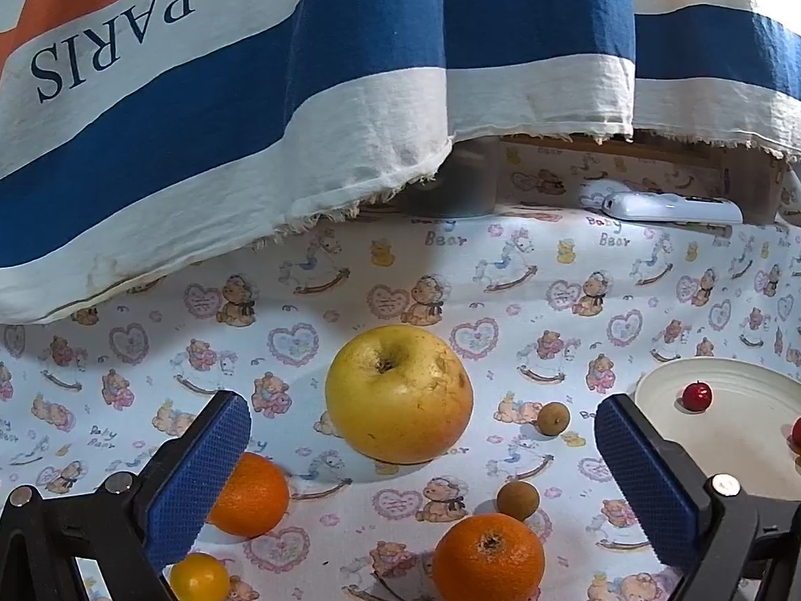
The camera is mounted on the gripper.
Operator: Consider two claims. First: the small yellow tomato @ <200, 577> is farther from the lens than the small yellow fruit @ <516, 498>. Second: the small yellow fruit @ <516, 498> is farther from the lens than the small yellow tomato @ <200, 577>. Which one is correct, the first claim or the second claim?
Robot: the second claim
Operator: Which of the small yellow fruit @ <516, 498> or the small yellow tomato @ <200, 577> does not have the other one to its right, from the camera's view?
Robot: the small yellow fruit
Operator: If the image were mistakenly rotated 180 degrees, which side of centre would the cream plate @ <740, 437> land on, left or right?
Robot: left
Operator: If a function returns true when its first argument is nearer the camera, does `check(the small yellow tomato @ <200, 577>, the small yellow fruit @ <516, 498>)` return true?
Robot: yes
